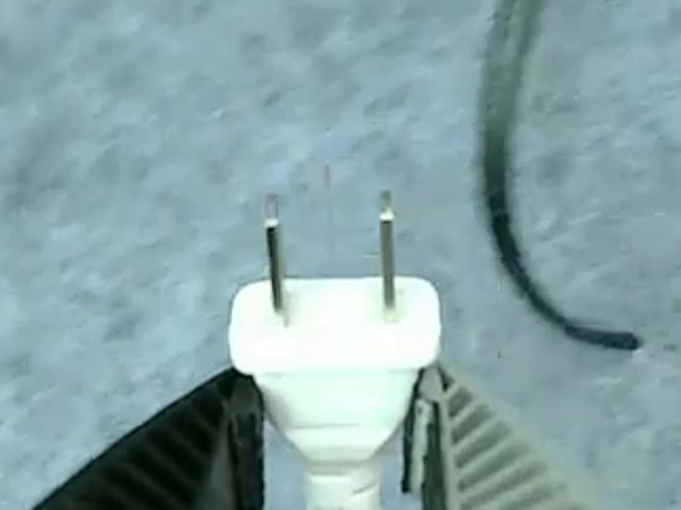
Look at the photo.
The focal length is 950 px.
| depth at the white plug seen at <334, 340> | 12.5cm |
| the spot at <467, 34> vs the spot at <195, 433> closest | the spot at <195, 433> |
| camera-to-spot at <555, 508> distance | 10.0cm |
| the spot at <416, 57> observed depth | 16.7cm |
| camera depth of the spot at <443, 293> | 19.3cm |
